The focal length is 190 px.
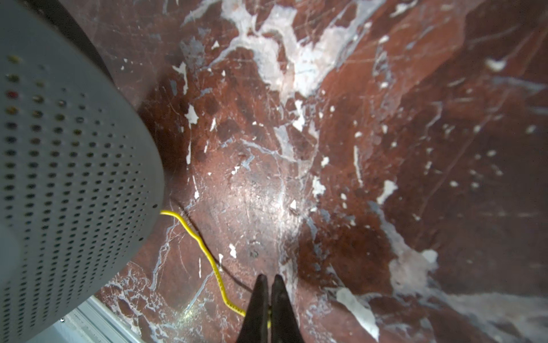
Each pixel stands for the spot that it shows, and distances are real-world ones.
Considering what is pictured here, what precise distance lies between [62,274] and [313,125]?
0.148 metres

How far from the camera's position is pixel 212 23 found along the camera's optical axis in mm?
99

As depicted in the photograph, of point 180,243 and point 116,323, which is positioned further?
point 116,323

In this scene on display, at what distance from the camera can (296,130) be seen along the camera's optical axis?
0.091 m

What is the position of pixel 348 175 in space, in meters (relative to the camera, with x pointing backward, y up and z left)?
(-0.085, -0.001, -0.036)

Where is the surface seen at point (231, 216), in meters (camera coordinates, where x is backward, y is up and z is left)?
(-0.117, -0.025, 0.021)

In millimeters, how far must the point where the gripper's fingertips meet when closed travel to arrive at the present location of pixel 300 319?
38

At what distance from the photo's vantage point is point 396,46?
70 millimetres

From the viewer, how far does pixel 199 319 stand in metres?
0.150

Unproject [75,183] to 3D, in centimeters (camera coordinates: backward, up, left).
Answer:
(-7.6, -0.4, 7.5)

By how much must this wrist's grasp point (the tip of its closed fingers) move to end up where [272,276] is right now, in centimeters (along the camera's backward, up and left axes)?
(-1.9, -0.6, -0.4)

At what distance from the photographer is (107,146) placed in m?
0.076

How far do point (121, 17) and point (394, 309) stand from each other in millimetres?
219

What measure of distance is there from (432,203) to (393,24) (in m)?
0.064

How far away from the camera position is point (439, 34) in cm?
6.5

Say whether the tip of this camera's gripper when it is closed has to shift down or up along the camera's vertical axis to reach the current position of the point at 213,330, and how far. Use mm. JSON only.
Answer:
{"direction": "down", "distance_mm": 61}

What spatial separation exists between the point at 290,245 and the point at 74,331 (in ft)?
1.209

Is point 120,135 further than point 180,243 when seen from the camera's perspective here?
No

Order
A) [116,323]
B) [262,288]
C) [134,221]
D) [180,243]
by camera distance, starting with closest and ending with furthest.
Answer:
1. [262,288]
2. [134,221]
3. [180,243]
4. [116,323]

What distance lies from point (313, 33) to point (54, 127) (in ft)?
0.322

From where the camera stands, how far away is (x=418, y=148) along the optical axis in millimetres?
73

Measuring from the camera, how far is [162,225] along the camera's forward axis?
0.484ft

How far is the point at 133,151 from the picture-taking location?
85 mm

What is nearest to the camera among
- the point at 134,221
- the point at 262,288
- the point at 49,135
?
the point at 49,135

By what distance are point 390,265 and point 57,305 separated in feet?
0.606

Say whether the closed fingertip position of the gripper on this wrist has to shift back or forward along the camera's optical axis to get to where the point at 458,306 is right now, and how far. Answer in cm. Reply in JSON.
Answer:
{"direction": "back", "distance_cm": 1.7}

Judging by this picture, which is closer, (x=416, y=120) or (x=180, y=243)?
(x=416, y=120)
